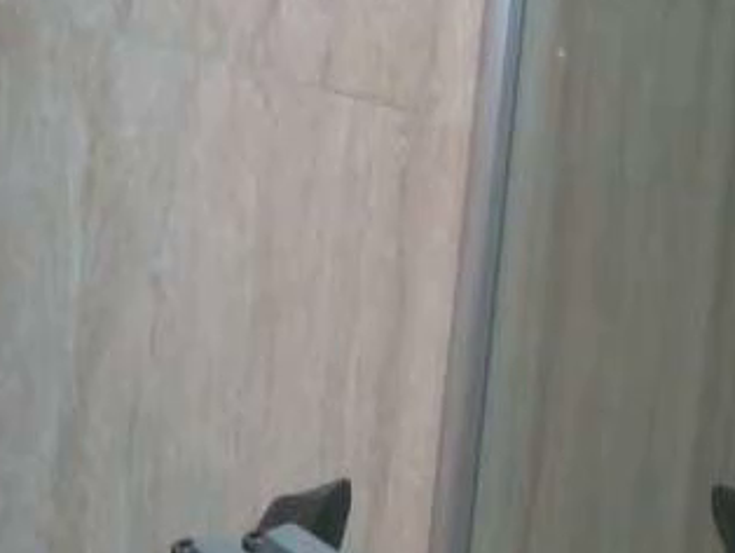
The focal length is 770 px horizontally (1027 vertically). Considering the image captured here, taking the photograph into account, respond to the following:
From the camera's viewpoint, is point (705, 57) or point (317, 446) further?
point (317, 446)

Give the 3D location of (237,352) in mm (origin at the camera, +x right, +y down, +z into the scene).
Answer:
(-118, 54, 765)

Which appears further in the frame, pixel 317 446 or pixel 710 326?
pixel 317 446

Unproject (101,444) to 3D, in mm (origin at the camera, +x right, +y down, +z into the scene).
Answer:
(-222, 108, 706)

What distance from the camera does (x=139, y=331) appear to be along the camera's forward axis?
2.341 ft

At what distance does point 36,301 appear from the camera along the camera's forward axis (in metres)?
0.669

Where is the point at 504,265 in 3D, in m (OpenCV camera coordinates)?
(0.165, -0.010, 0.867)

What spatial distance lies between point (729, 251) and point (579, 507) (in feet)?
0.834

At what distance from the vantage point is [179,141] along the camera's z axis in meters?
0.715

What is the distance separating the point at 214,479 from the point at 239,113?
0.263 meters

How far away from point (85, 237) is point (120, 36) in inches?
5.16

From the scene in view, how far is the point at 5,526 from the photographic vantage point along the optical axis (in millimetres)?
674

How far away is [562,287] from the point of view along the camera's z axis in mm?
794

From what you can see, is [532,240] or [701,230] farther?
[532,240]

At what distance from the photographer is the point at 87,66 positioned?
0.671 m

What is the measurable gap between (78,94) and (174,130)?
0.262 feet

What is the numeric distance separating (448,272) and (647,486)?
0.304m

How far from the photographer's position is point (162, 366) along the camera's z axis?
728 millimetres

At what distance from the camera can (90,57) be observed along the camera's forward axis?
67.2cm

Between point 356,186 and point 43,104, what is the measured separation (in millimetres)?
297

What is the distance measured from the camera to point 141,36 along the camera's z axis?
2.266 feet
